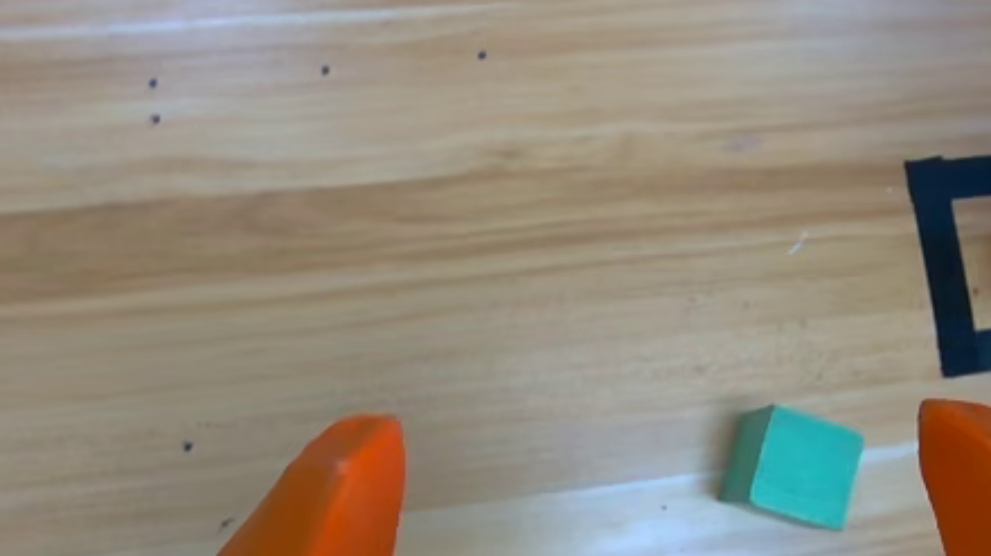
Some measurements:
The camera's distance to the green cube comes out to 34.5 cm.
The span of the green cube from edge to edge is 5.0 cm.
